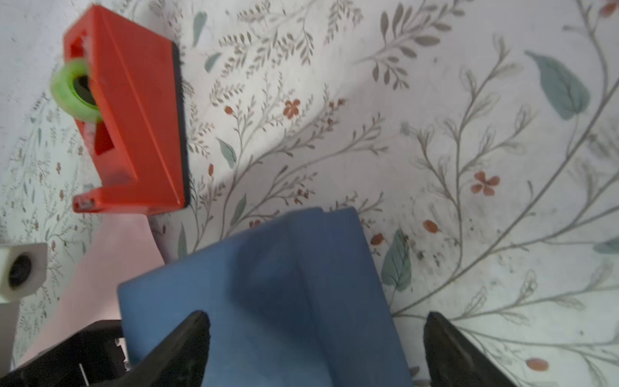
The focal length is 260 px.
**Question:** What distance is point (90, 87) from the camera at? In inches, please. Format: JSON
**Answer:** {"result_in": 7.6}

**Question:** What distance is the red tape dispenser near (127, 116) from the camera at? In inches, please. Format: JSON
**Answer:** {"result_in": 8.0}

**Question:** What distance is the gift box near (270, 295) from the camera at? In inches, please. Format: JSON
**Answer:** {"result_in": 3.8}

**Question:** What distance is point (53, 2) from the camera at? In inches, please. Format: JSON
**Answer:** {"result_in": 14.8}

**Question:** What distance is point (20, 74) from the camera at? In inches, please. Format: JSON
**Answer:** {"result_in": 17.4}

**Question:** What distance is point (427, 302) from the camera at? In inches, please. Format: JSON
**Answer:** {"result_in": 5.5}

